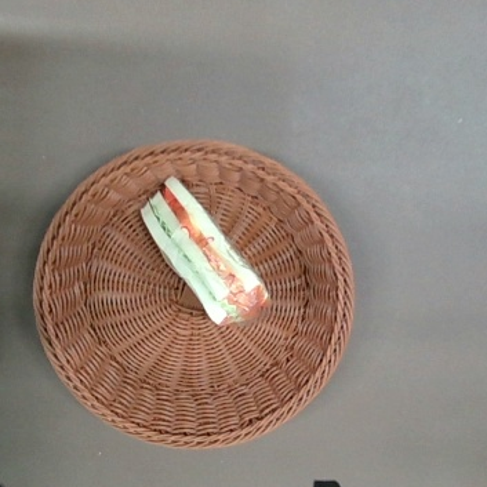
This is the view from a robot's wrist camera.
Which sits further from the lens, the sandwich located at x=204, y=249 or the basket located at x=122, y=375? the basket
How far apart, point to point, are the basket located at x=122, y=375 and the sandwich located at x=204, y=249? 0.183 m
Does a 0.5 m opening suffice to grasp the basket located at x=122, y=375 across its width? yes
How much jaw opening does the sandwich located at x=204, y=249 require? 0.048 m
